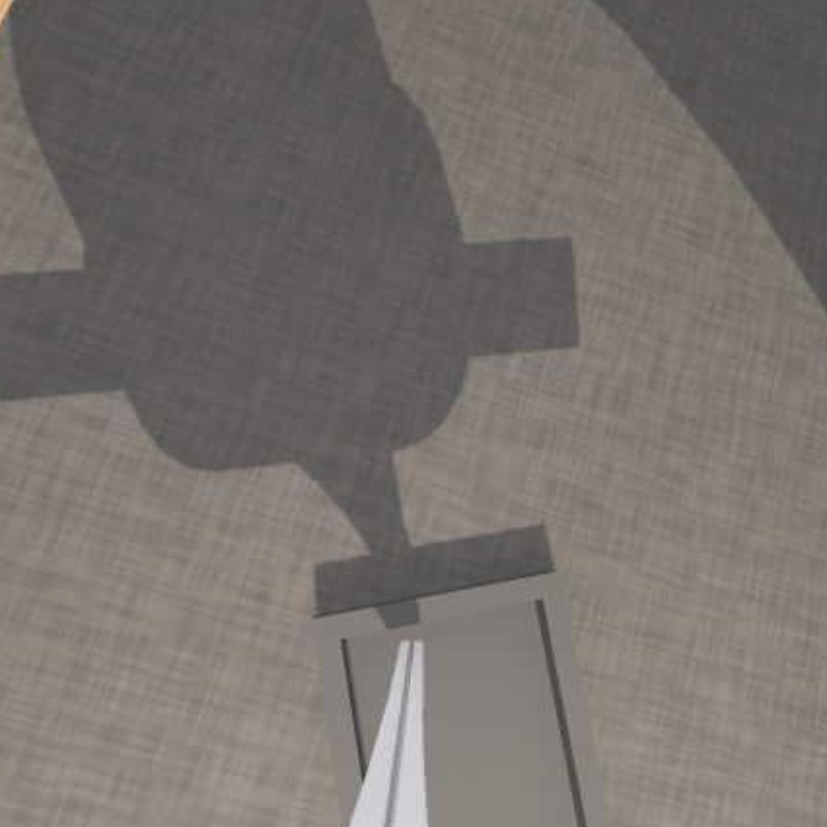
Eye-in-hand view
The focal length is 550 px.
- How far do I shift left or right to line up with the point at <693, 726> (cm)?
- 7.8 centimeters right
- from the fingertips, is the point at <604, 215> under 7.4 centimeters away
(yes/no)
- no
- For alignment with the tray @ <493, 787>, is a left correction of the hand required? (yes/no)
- no
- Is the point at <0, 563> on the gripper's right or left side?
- left
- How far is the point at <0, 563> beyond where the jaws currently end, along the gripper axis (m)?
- 0.011 meters
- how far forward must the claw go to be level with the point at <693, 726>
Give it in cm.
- 0.9 centimeters
